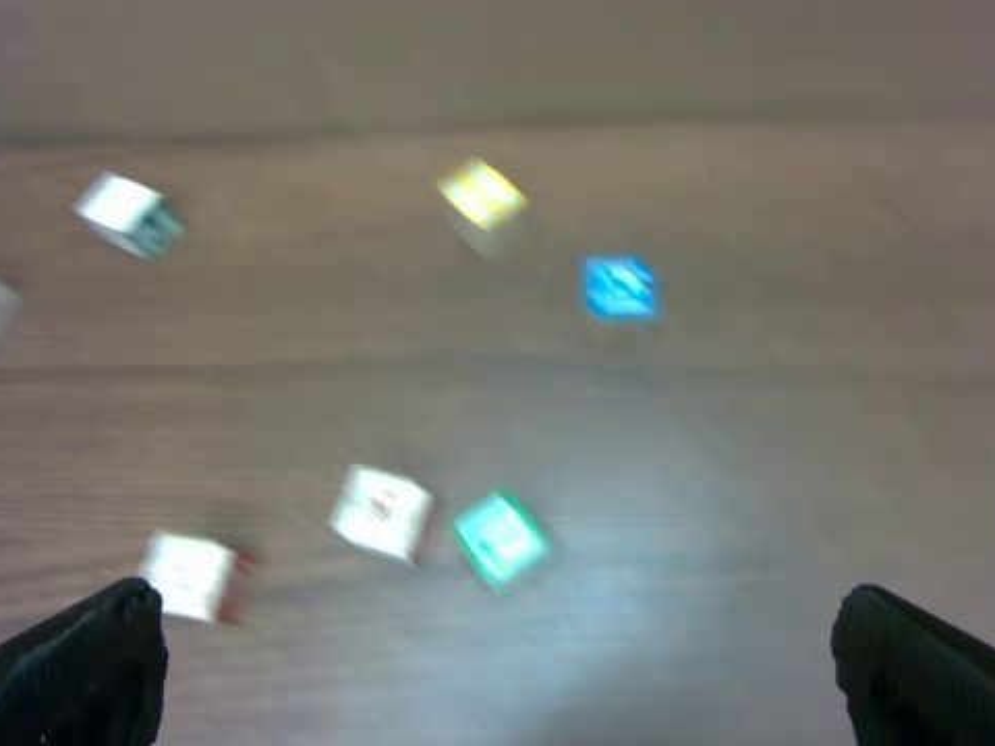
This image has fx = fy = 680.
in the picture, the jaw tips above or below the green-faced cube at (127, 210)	Below.
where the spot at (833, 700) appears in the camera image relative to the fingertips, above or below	Below.
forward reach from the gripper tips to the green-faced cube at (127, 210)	29.7 cm.
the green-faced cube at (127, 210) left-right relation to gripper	Left.
